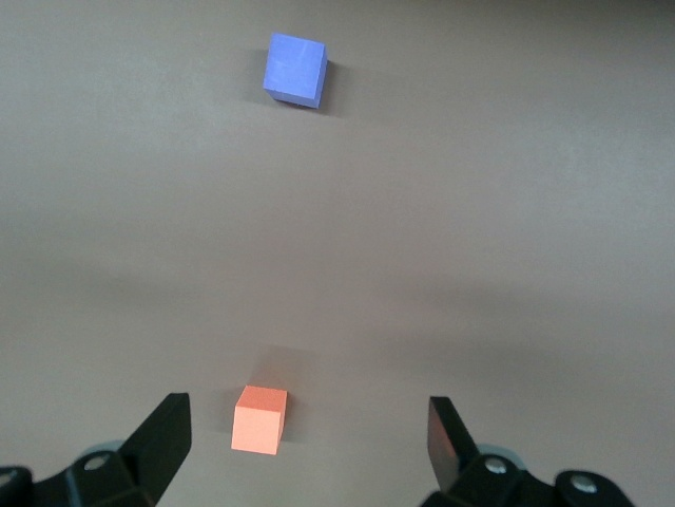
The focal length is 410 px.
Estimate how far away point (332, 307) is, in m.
0.561
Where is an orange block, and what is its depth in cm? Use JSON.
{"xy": [261, 406], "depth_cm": 53.9}
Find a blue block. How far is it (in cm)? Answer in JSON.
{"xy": [296, 60], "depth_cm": 44.9}
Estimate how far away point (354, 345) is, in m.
0.570
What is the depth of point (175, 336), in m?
0.572
